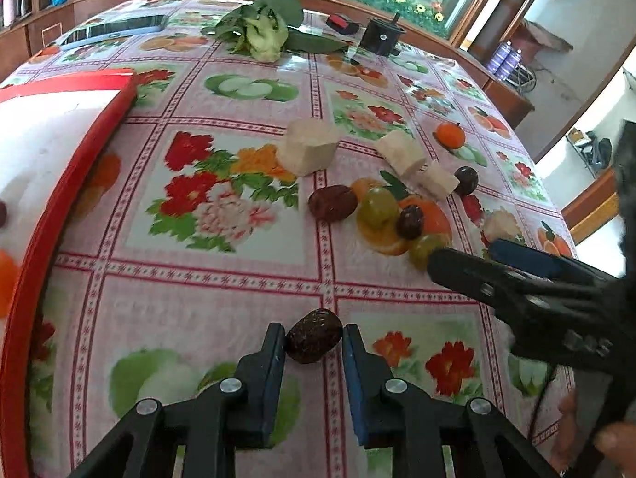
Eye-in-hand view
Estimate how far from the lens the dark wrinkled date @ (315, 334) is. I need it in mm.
Approx. 116 mm
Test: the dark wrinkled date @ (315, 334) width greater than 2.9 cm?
No
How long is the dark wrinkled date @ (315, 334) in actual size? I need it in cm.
Approx. 2.7 cm
